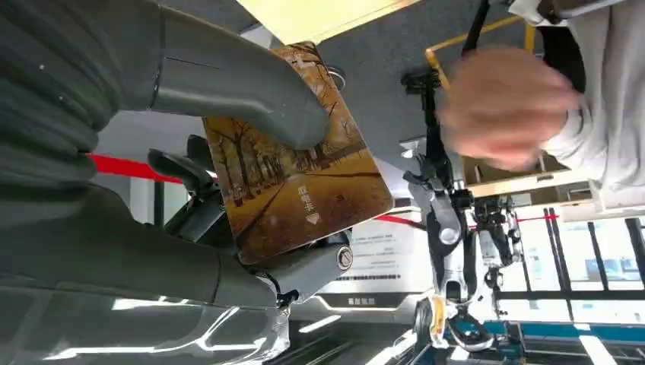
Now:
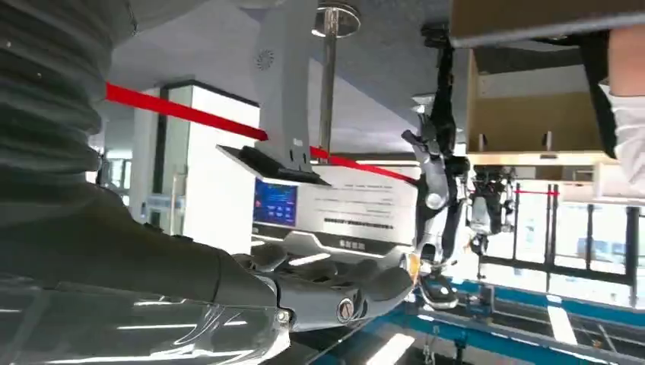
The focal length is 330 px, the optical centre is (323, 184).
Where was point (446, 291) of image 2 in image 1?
[477, 331]
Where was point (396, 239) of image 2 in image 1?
[406, 288]
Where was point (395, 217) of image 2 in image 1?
[400, 265]
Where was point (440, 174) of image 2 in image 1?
[448, 209]
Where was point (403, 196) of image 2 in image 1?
[405, 243]
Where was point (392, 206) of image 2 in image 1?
[396, 254]
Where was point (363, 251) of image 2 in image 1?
[374, 306]
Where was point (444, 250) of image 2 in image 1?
[468, 285]
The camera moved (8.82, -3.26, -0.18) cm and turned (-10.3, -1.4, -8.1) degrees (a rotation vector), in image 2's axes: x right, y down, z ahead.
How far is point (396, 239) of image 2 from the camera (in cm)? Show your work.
Same point in image 1: (406, 288)
Lens distortion: small
With the camera's turn undone = (406, 288) rotated by (10.3, 1.4, 8.1) degrees = (400, 237)
Disparity in x = 400 − 396 = 4 px, too small to triangulate
Depth by eye ≈ 761.9 cm
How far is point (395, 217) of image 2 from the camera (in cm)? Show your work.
Same point in image 1: (400, 265)
Lens distortion: small
With the camera's turn undone = (400, 265) rotated by (10.3, 1.4, 8.1) degrees = (398, 215)
Disparity in x = 398 − 395 = 3 px, too small to triangulate
Depth by eye ≈ 772.9 cm
